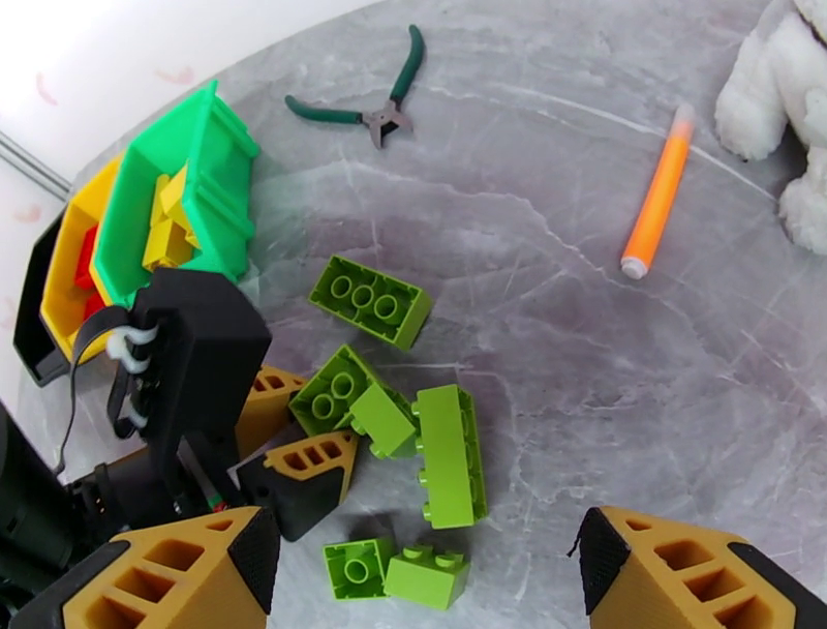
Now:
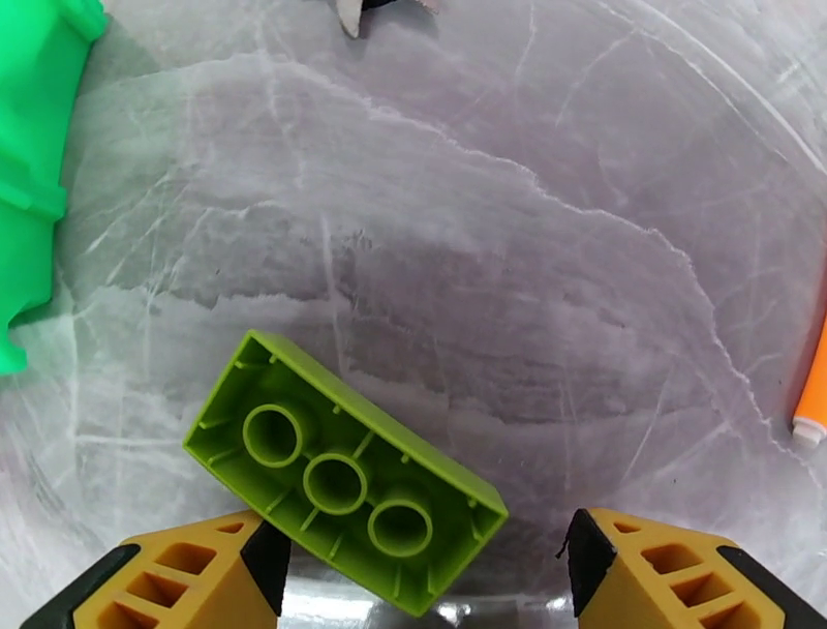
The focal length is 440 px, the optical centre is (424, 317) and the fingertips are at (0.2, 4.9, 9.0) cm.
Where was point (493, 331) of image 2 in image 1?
[435, 245]
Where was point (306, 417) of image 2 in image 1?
[353, 278]
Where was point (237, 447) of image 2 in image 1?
[328, 295]
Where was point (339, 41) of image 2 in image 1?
[376, 151]
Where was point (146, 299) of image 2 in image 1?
[299, 261]
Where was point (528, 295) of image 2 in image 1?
[449, 230]
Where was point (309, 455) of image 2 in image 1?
[354, 289]
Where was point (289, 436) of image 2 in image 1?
[347, 285]
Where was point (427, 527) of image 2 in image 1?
[395, 304]
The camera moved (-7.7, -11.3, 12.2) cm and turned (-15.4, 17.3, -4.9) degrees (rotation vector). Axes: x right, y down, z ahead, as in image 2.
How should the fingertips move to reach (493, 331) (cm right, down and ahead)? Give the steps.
Match in image 1: (435, 245)
Lens distortion: small
Without the rotation = (435, 245) rotated by (15.4, -17.3, 4.9) degrees = (306, 104)
Shift in y = 104 - 331 = -227 px
Pixels from centre = 104 - 317 = -213 px
Depth = (focal length * move down - pixels from centre * move ahead) / shift = (440 * (-11.3) - (-213) * 12.2) / (-227) = (-4972 - (-2598.6)) / (-227) = -2373.4 / (-227) = 10.5 cm
Right of the camera = (x - centre x) * depth / focal length = (493 - 424) * 10.5 / 440 = 1.6 cm
Down from the camera = (y - centre y) * depth / focal length = (331 - 317) * 10.5 / 440 = 0.3 cm
From the fingertips = (right, down, depth) - fingertips = (1.6, 0.3, 10.5) - (0.2, 4.9, 9.0) = (1.4, -4.6, 1.5) cm
Between the fingers? no
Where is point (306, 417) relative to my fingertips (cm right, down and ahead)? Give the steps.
Match in image 1: (353, 278)
Lens distortion: small
Without the rotation = (353, 278) rotated by (15.4, -17.3, 4.9) degrees = (204, 127)
Shift in y = 127 - 417 = -290 px
Pixels from centre = 127 - 317 = -190 px
Depth = (focal length * move down - pixels from centre * move ahead) / shift = (440 * (-11.3) - (-190) * 12.2) / (-290) = (-4972 - (-2318)) / (-290) = -2654 / (-290) = 9.2 cm
Right of the camera ~ -2.6 cm
Down from the camera ~ 2.2 cm
From the fingertips = (right, down, depth) - fingertips = (-2.6, 2.2, 9.2) - (0.2, 4.9, 9.0) = (-2.8, -2.7, 0.2) cm
Between the fingers? no
